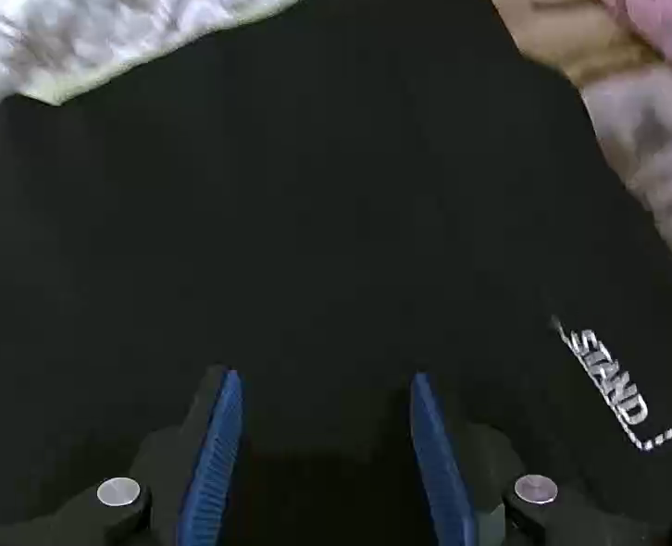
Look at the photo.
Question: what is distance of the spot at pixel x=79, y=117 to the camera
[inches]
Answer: 10.7 in.

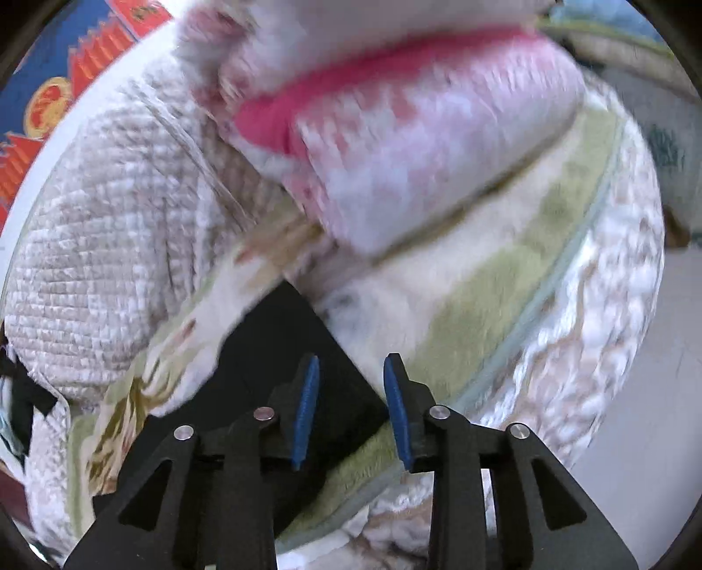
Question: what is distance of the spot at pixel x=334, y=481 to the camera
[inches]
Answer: 6.0 in.

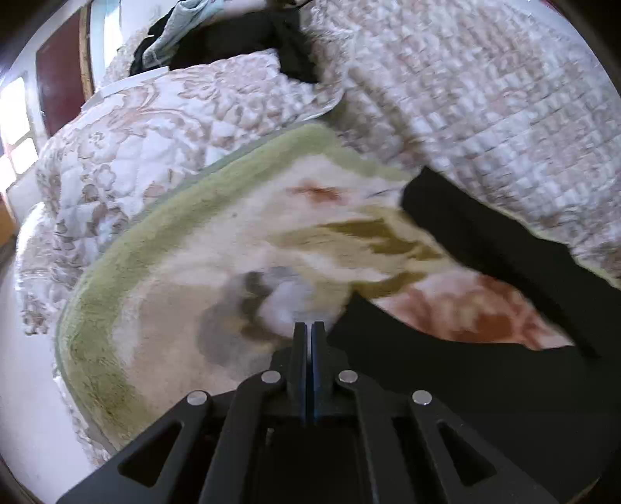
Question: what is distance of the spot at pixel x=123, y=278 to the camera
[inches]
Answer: 5.3 in.

